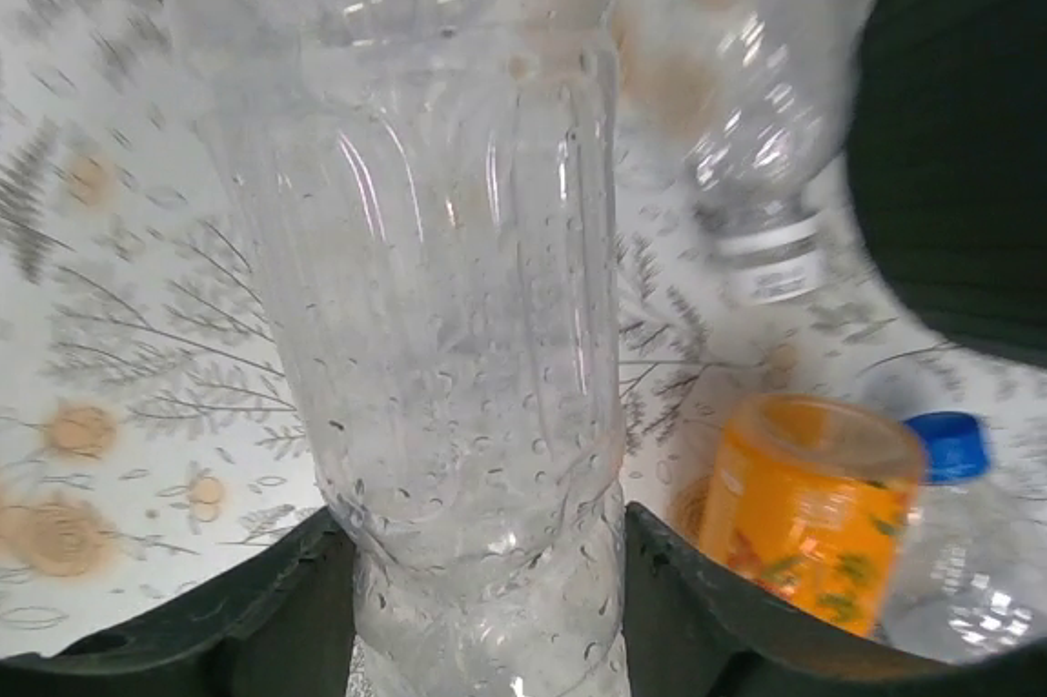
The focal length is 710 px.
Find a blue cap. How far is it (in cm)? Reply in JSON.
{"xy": [951, 435], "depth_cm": 25.3}
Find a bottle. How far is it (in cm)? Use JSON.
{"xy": [408, 135], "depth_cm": 11.0}
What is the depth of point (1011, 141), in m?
0.190
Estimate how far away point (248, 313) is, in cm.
23.9
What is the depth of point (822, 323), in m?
0.276
